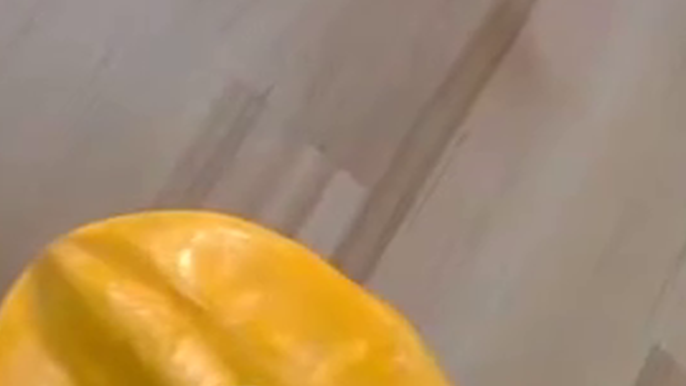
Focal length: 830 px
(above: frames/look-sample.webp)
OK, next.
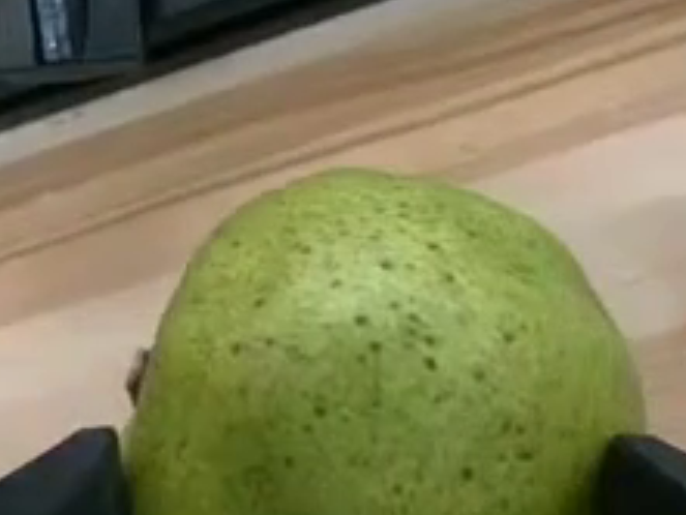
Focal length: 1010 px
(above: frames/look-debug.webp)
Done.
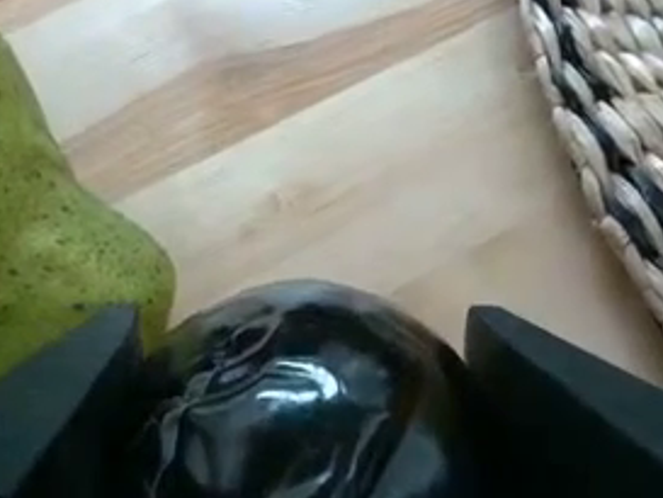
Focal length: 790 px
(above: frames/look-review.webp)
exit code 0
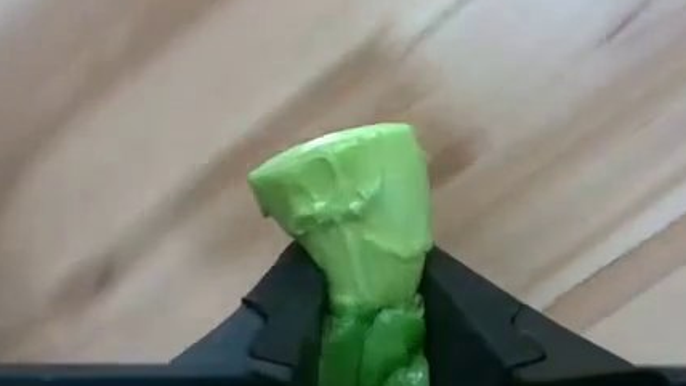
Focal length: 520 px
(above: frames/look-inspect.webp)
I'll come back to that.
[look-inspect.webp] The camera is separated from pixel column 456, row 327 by 7.7 cm.
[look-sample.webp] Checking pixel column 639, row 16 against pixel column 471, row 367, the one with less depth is pixel column 471, row 367.
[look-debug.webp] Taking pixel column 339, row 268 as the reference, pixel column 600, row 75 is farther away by 7.1 cm.
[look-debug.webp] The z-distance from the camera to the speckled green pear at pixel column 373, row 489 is 9.6 cm.
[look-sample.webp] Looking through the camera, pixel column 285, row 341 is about 13.7 cm away.
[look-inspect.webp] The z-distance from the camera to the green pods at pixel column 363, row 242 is 8.8 cm.
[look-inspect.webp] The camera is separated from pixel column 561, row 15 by 14.3 cm.
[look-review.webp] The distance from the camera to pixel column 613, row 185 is 15.3 cm.
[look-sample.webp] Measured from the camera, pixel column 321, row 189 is 18.3 cm away.
